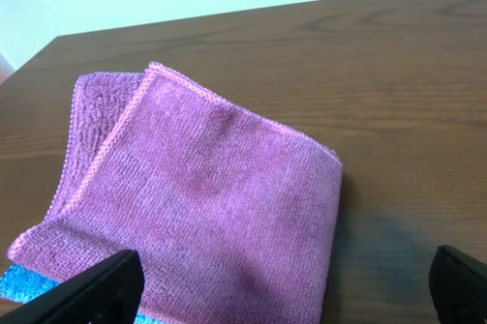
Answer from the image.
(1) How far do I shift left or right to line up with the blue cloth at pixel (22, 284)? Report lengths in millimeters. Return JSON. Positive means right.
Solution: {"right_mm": -140}
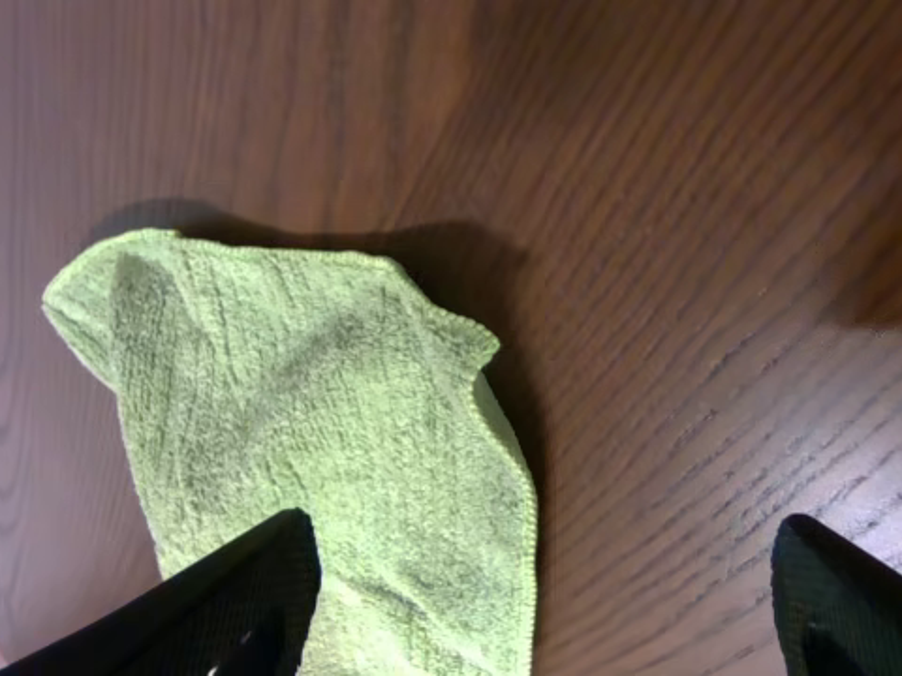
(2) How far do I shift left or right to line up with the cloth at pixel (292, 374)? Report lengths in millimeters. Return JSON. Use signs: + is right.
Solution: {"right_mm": -84}
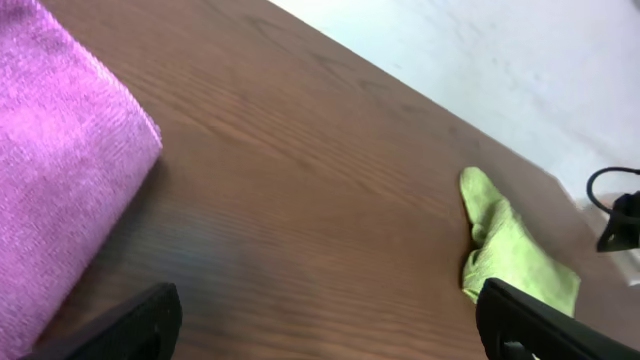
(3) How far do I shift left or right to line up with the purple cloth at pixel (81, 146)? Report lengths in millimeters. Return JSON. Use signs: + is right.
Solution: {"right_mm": -102}
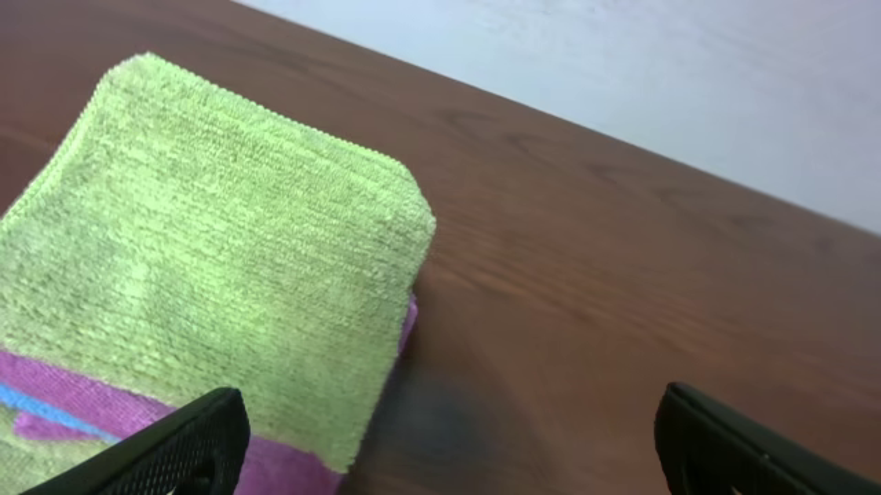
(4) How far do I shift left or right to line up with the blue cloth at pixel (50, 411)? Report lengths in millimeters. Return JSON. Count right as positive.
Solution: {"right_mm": -148}
